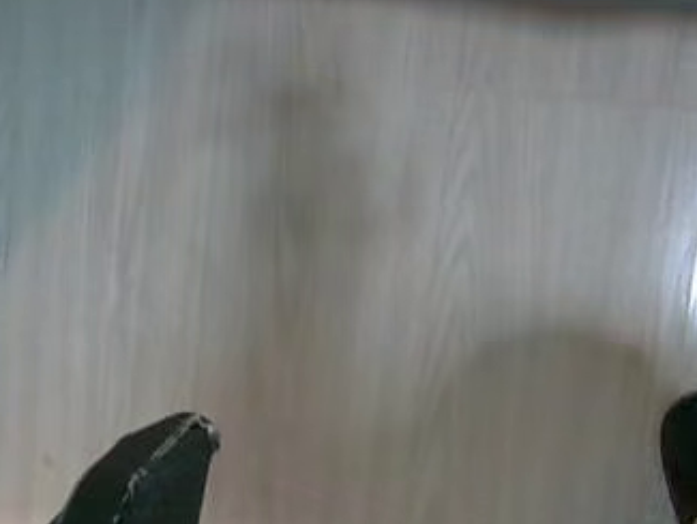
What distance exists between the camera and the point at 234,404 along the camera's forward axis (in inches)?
27.41

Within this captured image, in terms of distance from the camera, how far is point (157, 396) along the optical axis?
28.20 inches

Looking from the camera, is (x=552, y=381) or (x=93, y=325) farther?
(x=93, y=325)

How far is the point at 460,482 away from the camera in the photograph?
0.645m

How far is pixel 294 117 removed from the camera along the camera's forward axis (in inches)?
26.43

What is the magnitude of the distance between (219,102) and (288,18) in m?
0.082

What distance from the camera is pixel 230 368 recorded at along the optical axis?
0.696 meters

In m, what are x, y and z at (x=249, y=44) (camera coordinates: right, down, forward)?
(-0.073, -0.164, 0.681)

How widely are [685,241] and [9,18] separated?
560 millimetres

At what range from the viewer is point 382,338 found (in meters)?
0.659

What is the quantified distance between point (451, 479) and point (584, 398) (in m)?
0.116

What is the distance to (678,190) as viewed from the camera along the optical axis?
600 millimetres

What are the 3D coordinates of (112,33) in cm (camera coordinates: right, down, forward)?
(-18.3, -17.9, 71.3)

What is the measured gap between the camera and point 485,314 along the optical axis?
635 millimetres

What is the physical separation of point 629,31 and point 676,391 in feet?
0.846

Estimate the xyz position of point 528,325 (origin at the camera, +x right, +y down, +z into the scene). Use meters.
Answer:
(0.131, 0.046, 0.627)

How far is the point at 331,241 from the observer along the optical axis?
666mm

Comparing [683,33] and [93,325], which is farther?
[93,325]

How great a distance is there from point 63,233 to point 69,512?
68.5 cm

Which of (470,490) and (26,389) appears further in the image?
(26,389)

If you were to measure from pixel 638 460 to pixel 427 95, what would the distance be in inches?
11.97
